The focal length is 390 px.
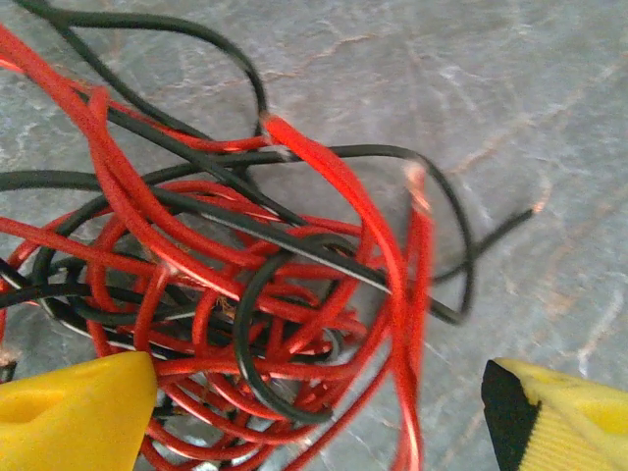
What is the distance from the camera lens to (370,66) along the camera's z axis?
131 millimetres

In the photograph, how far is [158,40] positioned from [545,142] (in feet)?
0.470

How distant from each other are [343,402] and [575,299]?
10.6 centimetres

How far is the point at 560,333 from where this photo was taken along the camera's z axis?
159mm

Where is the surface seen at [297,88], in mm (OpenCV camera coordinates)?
(-4, -48, 126)

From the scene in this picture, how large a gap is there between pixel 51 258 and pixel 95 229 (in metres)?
0.017

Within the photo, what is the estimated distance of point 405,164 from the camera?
13.7 cm

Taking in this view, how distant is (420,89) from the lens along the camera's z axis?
0.136 m

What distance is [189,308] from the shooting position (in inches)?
3.85

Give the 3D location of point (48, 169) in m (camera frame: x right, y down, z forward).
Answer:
(-0.076, -0.019, 0.111)

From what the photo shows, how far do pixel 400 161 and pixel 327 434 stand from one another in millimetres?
97

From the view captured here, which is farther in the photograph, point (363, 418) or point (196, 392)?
point (363, 418)

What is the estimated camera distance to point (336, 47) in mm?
127

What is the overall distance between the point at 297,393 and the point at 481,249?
0.086 metres

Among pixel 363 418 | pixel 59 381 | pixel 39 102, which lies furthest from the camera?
pixel 363 418

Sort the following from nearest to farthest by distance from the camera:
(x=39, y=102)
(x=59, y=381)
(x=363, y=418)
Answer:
(x=59, y=381) → (x=39, y=102) → (x=363, y=418)

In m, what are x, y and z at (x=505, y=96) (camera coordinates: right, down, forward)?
(0.074, -0.052, 0.144)

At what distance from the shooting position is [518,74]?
0.144m

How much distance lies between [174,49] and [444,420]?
16.2cm

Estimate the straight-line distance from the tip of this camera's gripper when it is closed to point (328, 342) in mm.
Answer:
16

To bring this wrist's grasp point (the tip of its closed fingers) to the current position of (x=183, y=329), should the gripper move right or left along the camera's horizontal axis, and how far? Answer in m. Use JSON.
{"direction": "left", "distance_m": 0.036}

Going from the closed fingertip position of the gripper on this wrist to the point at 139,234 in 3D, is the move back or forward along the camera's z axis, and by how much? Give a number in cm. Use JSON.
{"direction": "back", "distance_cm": 2.2}

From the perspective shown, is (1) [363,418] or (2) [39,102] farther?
(1) [363,418]

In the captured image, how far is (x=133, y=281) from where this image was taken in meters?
0.117

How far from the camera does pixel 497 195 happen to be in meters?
0.146

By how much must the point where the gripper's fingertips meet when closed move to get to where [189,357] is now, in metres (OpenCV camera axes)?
(-0.032, -0.003, 0.007)

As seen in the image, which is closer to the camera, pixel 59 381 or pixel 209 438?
pixel 59 381
